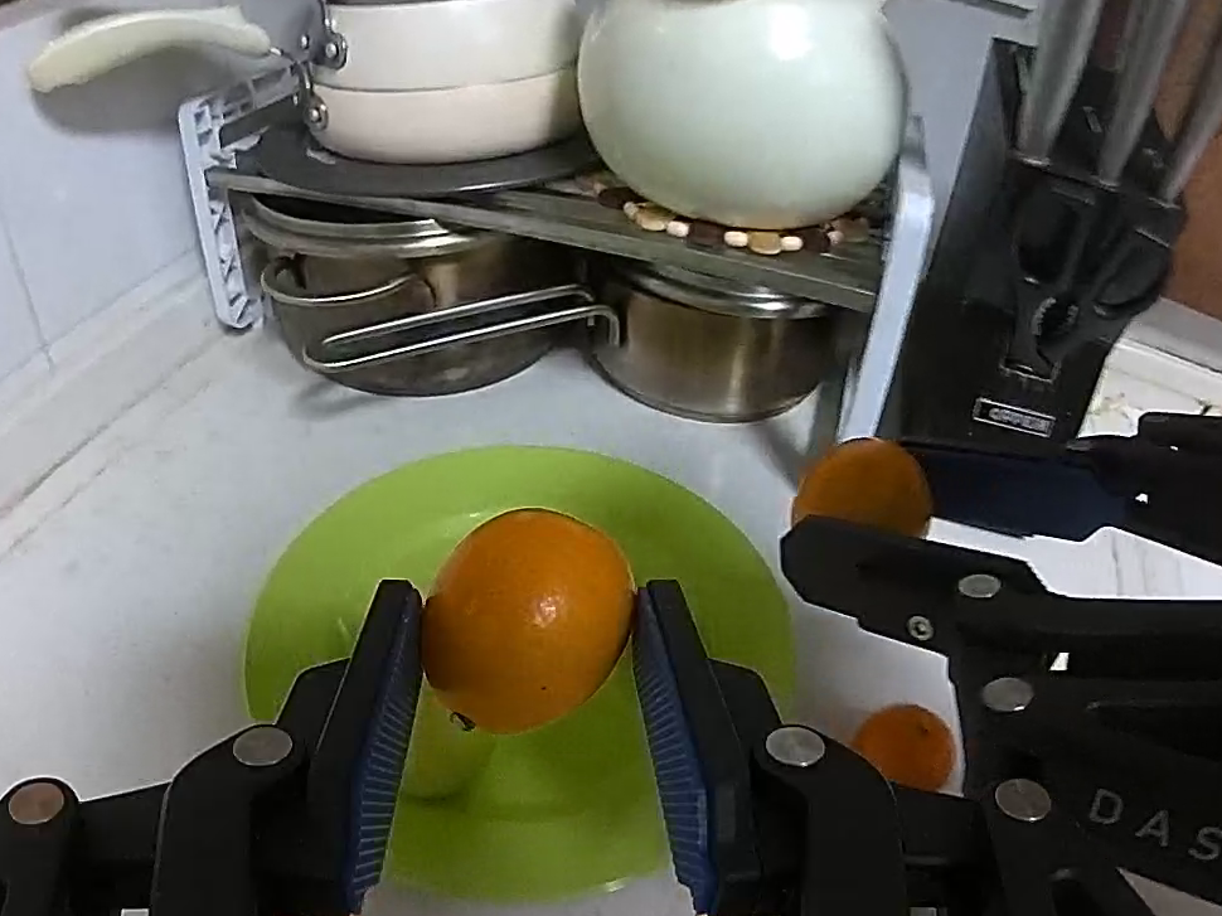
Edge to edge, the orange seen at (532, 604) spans 29 mm.
